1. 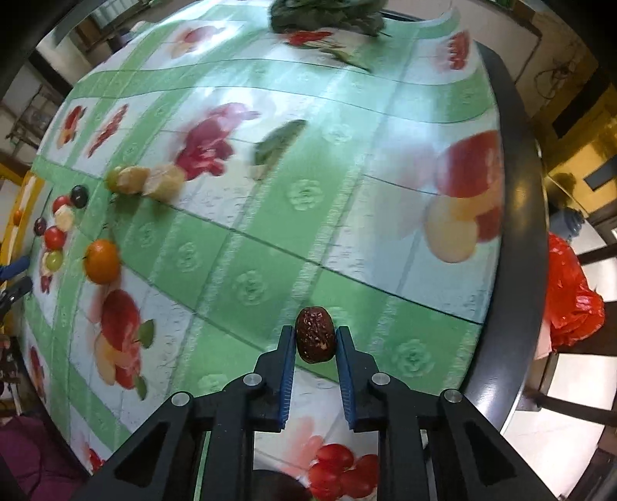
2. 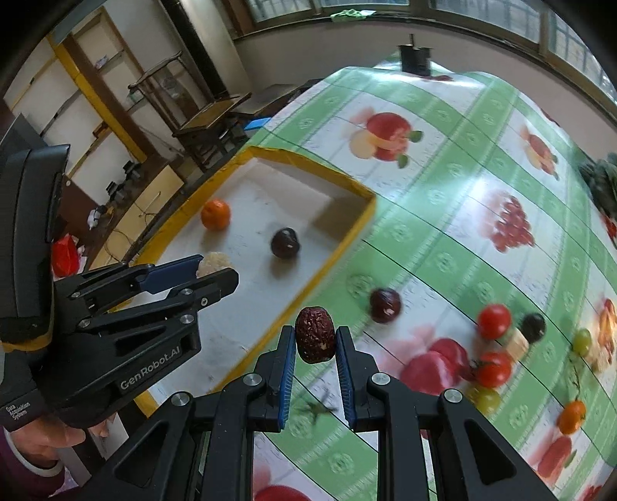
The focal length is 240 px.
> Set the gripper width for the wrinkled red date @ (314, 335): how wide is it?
About 2.0 centimeters, judging by the image.
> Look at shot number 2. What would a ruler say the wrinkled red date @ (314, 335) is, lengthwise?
I make the wrinkled red date @ (314, 335) about 2.9 centimeters.
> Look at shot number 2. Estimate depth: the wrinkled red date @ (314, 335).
The wrinkled red date @ (314, 335) sits about 11.1 centimeters away.
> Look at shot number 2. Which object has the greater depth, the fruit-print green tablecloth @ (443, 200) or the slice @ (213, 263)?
The fruit-print green tablecloth is deeper.
